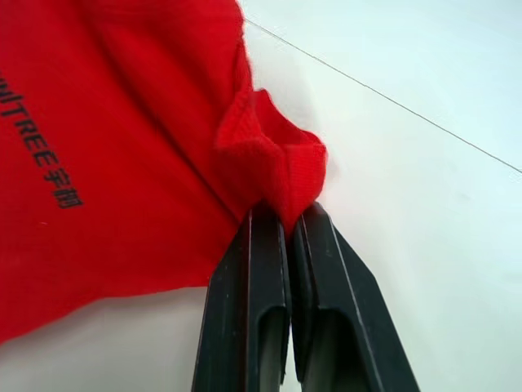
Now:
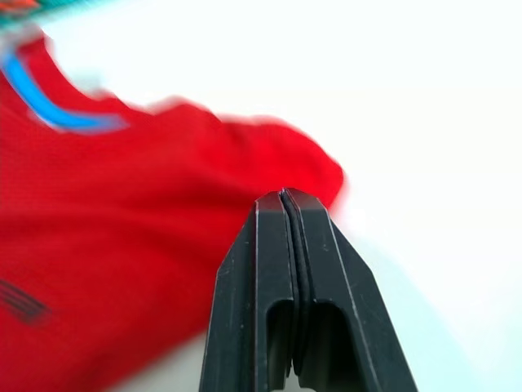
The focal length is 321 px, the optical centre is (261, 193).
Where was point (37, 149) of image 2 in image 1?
out of view
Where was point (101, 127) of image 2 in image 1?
out of view
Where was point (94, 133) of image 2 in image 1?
out of view
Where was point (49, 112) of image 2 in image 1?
out of view
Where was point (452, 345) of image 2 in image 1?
out of view
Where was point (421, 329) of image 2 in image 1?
out of view
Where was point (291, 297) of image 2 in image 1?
on the gripper
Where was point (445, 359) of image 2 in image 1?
out of view
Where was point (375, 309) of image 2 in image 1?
on the gripper
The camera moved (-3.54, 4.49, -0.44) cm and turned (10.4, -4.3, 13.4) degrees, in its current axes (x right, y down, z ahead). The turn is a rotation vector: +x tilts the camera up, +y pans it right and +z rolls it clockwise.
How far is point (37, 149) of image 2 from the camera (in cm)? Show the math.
In image 1: out of view, so can't triangulate
Depth by eye ≈ 15.8 cm
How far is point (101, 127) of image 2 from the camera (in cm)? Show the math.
In image 1: out of view, so can't triangulate
Depth by eye ≈ 17.6 cm
